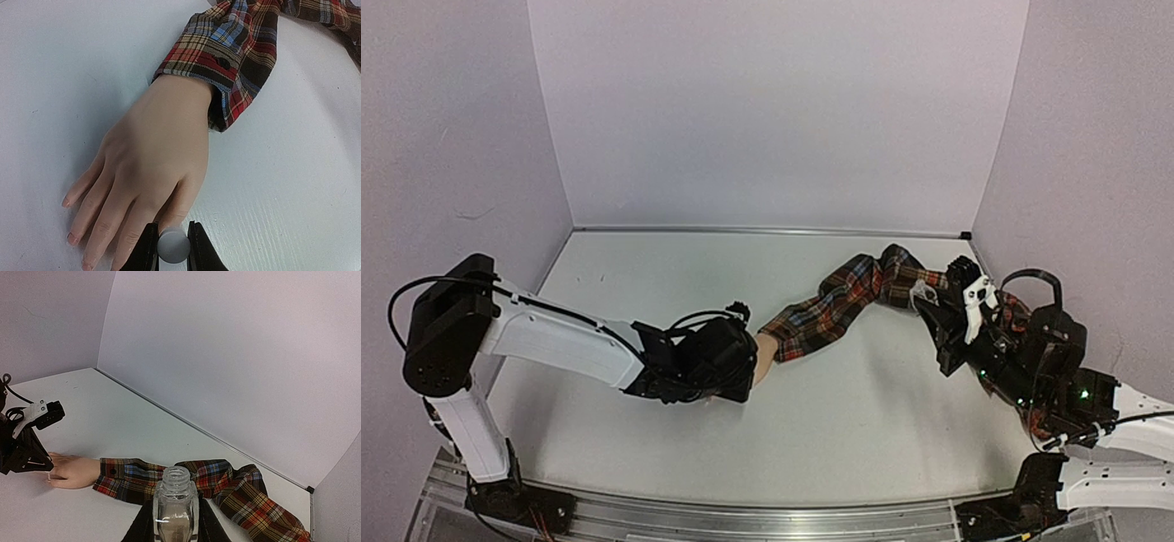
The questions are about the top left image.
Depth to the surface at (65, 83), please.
Maybe 18.6cm.
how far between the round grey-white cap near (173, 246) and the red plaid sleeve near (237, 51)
My estimate is 16.7cm.
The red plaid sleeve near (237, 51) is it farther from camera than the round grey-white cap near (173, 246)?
Yes
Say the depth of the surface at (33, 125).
About 16.6cm from the camera.
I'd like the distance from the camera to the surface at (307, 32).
Maybe 26.7cm.
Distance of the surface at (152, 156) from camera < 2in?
No
